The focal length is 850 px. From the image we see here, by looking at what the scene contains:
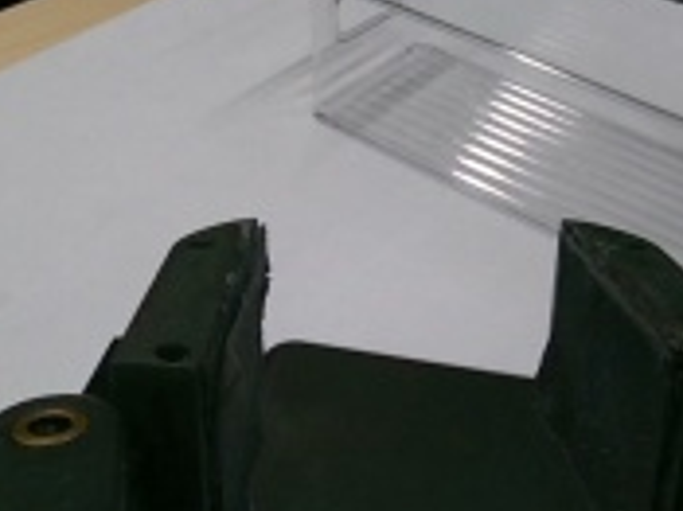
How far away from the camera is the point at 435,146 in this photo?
384mm

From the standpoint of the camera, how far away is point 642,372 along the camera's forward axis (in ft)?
0.27

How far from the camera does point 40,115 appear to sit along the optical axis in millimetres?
414

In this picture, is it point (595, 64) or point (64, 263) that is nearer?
point (64, 263)

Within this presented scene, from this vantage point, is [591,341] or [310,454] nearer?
[591,341]

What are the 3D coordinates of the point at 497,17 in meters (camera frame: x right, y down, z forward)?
(0.081, -0.123, 0.443)

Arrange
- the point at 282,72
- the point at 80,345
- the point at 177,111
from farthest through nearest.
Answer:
the point at 282,72 → the point at 177,111 → the point at 80,345

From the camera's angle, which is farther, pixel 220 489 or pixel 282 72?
pixel 282 72

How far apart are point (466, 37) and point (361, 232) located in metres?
0.09

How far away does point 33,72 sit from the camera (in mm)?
442

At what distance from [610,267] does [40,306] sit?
0.27 m

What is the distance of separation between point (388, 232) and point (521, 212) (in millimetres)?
59

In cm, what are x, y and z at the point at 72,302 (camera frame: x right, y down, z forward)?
(-10.2, 1.8, 32.1)

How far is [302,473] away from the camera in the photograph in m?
0.26

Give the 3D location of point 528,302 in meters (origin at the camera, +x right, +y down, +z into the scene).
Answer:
(0.072, 0.018, 0.327)

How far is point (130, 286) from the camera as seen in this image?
1.079ft

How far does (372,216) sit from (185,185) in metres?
0.08

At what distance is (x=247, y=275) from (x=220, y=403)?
0.02 meters

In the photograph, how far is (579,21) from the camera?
419mm

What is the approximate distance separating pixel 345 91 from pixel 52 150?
13.8 cm

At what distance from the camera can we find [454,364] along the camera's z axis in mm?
289

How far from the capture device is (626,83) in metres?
0.42

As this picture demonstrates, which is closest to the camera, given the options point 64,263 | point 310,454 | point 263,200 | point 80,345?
point 310,454
